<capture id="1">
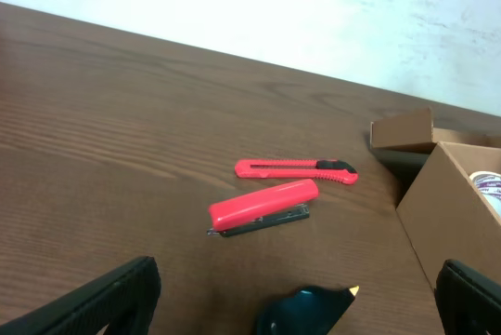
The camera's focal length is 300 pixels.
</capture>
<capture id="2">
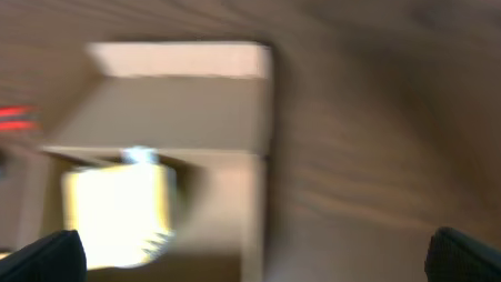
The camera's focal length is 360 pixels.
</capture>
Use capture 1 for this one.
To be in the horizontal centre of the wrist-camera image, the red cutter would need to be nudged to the left.
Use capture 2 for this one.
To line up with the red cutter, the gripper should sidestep left.
